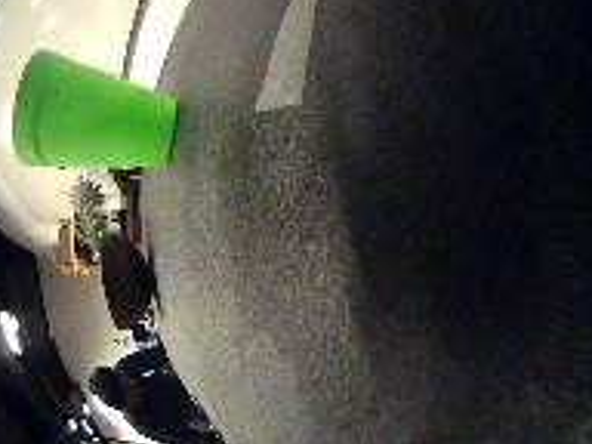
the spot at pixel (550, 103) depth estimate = 1.4 cm
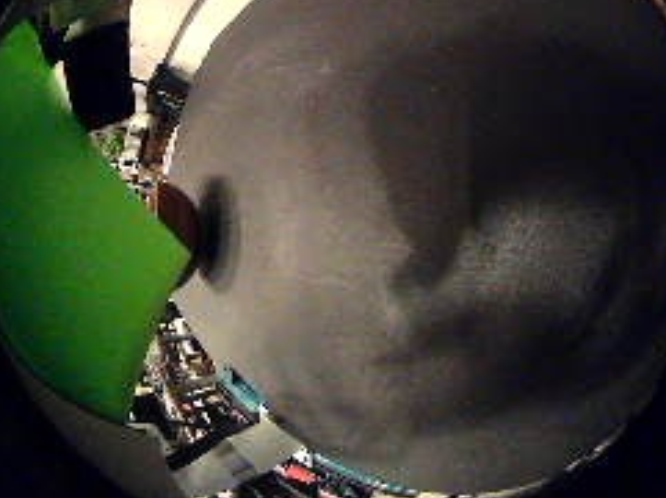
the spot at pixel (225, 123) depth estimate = 29.9 cm
